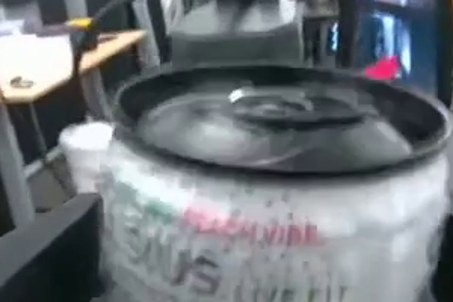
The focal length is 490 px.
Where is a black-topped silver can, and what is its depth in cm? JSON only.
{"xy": [275, 200], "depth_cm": 6.7}
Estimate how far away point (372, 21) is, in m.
1.111
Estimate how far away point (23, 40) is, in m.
2.310
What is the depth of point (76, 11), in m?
3.596
